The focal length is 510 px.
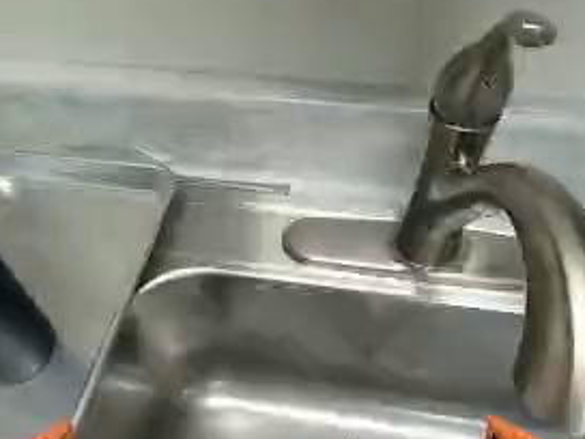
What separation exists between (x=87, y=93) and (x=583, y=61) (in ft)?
1.446

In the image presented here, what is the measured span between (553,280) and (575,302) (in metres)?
0.013

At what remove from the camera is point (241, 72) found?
20.18 inches

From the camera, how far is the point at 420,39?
0.463 m

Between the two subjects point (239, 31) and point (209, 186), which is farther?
point (209, 186)

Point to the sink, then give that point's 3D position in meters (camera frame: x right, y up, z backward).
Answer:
(233, 330), at (-0.065, -0.122, -0.549)

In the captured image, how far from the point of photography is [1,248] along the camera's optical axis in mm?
518

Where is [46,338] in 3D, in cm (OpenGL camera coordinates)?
(-20.9, -10.1, -41.8)

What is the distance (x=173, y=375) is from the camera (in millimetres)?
557

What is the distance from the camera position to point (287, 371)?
581 millimetres

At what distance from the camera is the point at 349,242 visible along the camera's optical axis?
495 mm

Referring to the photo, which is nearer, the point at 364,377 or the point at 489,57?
the point at 489,57

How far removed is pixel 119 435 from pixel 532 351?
0.402 m

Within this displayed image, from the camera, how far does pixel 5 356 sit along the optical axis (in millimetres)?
382

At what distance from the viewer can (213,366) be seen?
58.4 centimetres

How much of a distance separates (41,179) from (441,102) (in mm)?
426

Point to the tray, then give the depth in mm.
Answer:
(95, 218), 533 mm

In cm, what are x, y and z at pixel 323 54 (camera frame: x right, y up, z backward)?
(2.6, 13.9, -48.7)

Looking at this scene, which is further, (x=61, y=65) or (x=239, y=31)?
(x=61, y=65)
